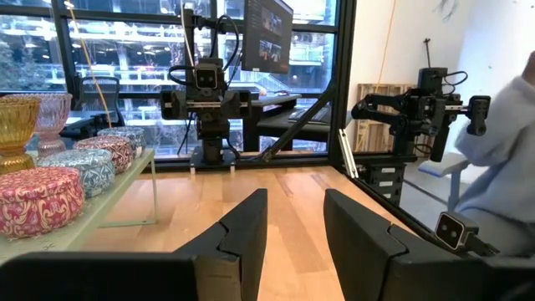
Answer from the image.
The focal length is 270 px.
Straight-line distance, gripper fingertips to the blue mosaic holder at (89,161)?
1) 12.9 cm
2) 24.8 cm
2
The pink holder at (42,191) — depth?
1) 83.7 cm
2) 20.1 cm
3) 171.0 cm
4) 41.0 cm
2
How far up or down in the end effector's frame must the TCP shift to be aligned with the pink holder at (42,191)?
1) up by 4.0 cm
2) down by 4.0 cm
2
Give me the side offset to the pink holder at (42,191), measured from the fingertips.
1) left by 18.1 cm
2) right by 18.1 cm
1
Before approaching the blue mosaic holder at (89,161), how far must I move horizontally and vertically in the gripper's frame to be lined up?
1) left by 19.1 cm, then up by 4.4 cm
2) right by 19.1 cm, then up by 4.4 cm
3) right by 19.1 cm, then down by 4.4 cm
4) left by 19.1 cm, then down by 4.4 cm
4
